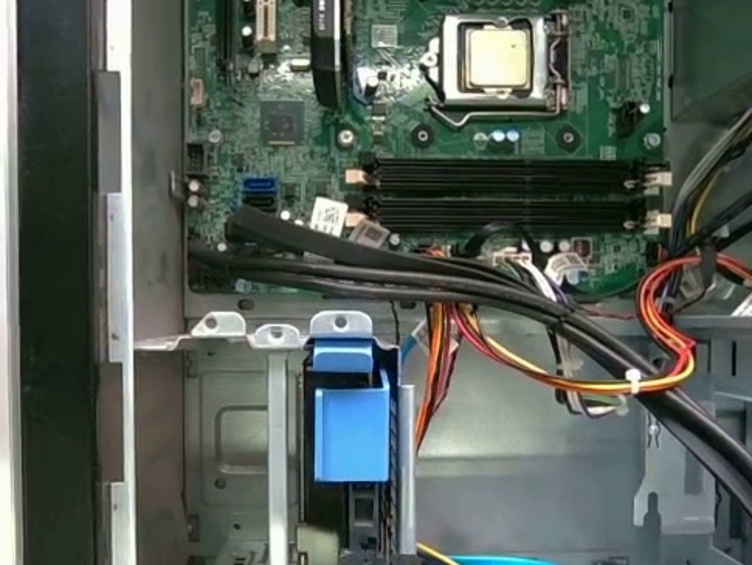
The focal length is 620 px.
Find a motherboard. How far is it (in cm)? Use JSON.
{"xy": [403, 101], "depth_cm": 31.2}
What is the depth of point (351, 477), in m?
0.173
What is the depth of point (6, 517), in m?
0.328
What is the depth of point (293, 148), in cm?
31.1
